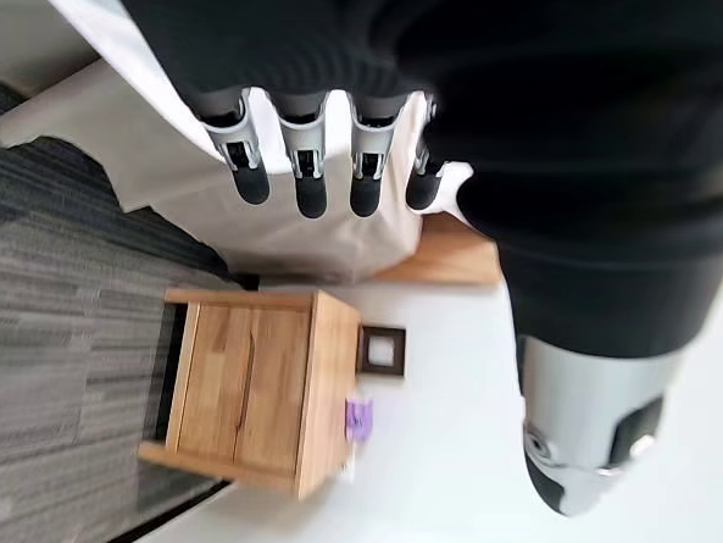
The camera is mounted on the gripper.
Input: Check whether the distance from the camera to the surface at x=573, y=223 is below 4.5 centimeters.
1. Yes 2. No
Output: 2
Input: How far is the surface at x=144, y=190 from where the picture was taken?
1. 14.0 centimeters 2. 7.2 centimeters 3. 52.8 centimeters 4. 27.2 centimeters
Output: 3
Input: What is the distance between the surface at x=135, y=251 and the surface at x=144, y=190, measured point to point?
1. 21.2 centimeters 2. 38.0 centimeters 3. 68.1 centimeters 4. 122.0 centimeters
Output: 2
